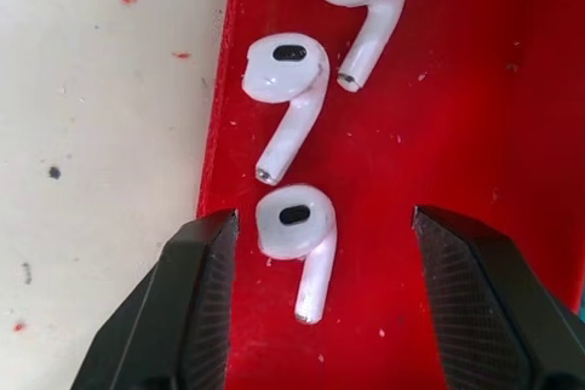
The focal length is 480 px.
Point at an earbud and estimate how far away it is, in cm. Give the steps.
Position in the image: (288, 68)
Opposite edges: (266, 183), (294, 33)
Size in the image = sqrt((294 - 266)^2 + (183 - 33)^2) = 153 px
True size ≈ 3.4 cm
Distance = focal length * true size / size in the image = 480 * 3.4 / 153 = 10.7 cm
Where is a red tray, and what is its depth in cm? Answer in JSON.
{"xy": [482, 118], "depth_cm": 12.0}
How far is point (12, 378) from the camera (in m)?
0.12
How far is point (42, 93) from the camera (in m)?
0.11
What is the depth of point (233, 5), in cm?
11.1
